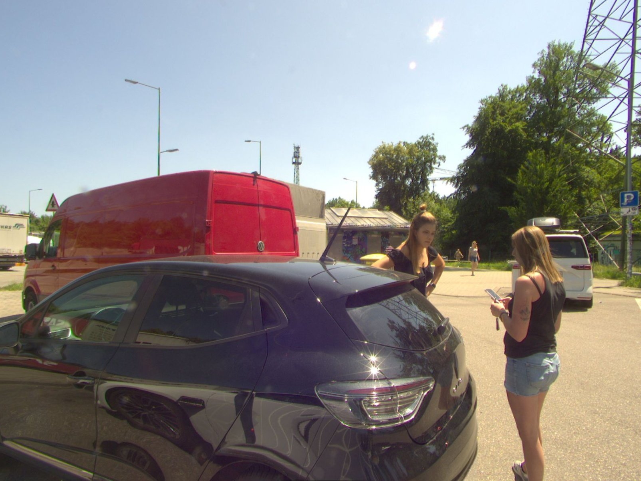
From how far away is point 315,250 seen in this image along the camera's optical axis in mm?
9204

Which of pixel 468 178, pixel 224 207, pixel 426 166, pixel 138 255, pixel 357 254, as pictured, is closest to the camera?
pixel 224 207

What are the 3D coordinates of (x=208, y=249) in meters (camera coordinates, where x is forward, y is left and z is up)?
(4.90, 1.39, -0.11)

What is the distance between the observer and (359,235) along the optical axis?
2970cm

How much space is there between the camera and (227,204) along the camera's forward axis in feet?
17.0

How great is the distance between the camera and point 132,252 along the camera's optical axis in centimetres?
583

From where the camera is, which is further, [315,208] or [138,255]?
[315,208]

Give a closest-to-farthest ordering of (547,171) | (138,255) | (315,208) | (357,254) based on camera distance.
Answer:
(138,255)
(315,208)
(357,254)
(547,171)

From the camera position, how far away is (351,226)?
1084 inches

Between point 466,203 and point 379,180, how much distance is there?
2037 centimetres

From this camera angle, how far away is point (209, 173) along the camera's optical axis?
5.07 metres

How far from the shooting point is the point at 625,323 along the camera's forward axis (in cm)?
790

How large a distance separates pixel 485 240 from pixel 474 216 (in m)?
3.41

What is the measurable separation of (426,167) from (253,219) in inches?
2418

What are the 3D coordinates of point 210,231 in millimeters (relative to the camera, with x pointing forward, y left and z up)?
(4964, 1374, 110)

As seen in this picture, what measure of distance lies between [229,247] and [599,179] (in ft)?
211

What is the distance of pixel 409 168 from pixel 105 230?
60.8 meters

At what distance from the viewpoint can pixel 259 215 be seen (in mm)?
5580

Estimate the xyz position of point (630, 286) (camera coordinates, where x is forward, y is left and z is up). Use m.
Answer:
(15.02, -12.02, -1.71)

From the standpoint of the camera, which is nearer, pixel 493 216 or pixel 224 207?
pixel 224 207

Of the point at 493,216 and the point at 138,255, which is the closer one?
the point at 138,255

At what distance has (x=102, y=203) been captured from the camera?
663 cm

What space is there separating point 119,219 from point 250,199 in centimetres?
229
